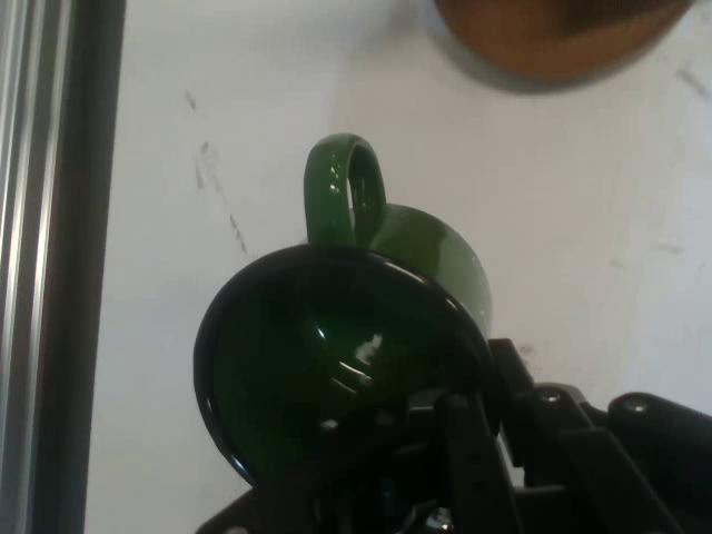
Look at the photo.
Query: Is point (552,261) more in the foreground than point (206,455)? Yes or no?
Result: Yes
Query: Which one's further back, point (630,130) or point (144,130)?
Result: Point (144,130)
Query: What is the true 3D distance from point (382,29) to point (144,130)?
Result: 178 millimetres
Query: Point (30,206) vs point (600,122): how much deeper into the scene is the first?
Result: 132 millimetres
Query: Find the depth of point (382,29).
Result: 400 millimetres
